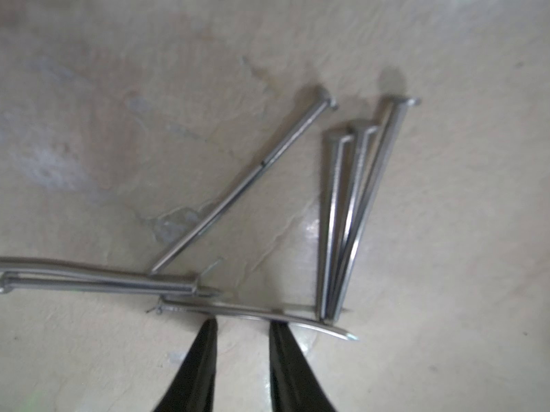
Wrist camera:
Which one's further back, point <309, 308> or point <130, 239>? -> Measured from the camera, the farther of point <309, 308> and point <130, 239> is point <309, 308>.
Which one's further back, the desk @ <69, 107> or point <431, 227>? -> Measured from the camera, the farther of the desk @ <69, 107> and point <431, 227> is point <431, 227>.
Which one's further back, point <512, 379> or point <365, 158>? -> Measured from the camera, the farther of point <512, 379> and point <365, 158> is point <512, 379>.
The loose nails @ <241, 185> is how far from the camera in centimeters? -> The depth of the loose nails @ <241, 185> is 6.1 cm.
